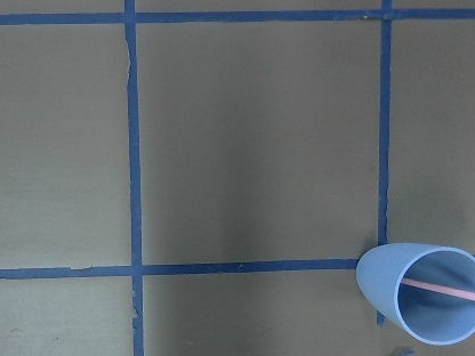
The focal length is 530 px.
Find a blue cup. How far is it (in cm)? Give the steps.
Location: (440, 318)
Endpoints: (418, 339), (427, 244)
Size in pixels = sqrt((427 - 418)^2 + (339 - 244)^2) = 95 px
True size ≈ 8.2 cm
Depth = focal length * true size / size in pixels = 530 * 8.2 / 95 = 45.7 cm
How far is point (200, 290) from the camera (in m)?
0.52
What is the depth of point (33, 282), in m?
0.51
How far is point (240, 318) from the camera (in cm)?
52.2
